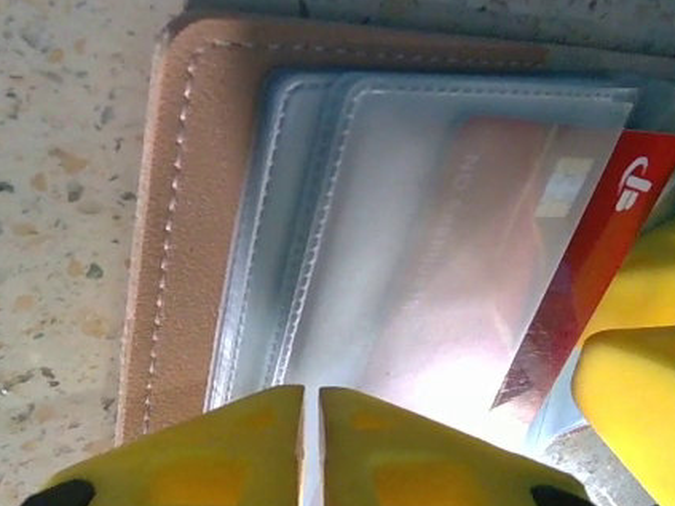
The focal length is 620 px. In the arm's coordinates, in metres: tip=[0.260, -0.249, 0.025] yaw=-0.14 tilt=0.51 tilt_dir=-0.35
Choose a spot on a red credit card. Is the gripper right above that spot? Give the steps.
Red credit card: at (645, 158)
Spot straight below the gripper: (287, 382)
Error right in the picture ≈ 0.070 m
Error up in the picture ≈ 0.024 m
Picture right, in the arm's axes = (cos(yaw), sin(yaw)) = (cos(-0.14), sin(-0.14)) = (0.990, -0.140)
Picture up, in the arm's axes = (-sin(yaw), cos(yaw)) = (0.140, 0.990)
Move = error right × picture right + error up × picture up = 0.070 × (0.990, -0.140) + 0.024 × (0.140, 0.990) = (0.073, 0.014) m
Goal = tip + move = (0.260, -0.249) + (0.073, 0.014) = (0.333, -0.235) m
Length of the move = √(0.073² + 0.014²) = 0.074 m
Lined up (within 0.02 m)? 0.074 ≥ 0.02, so no
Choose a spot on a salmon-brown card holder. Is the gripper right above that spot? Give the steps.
Salmon-brown card holder: at (213, 59)
Spot straight below the gripper: (287, 382)
Error right in the picture ≈ -0.006 m
Error up in the picture ≈ 0.054 m
Picture right, in the arm's axes = (cos(yaw), sin(yaw)) = (cos(-0.14), sin(-0.14)) = (0.990, -0.140)
Picture up, in the arm's axes = (-sin(yaw), cos(yaw)) = (0.140, 0.990)
Move = error right × picture right + error up × picture up = -0.006 × (0.990, -0.140) + 0.054 × (0.140, 0.990) = (0.002, 0.054) m
Goal = tip + move = (0.260, -0.249) + (0.002, 0.054) = (0.262, -0.195) m
Length of the move = √(0.002² + 0.054²) = 0.054 m
Lined up (within 0.02 m)? 0.054 ≥ 0.02, so no
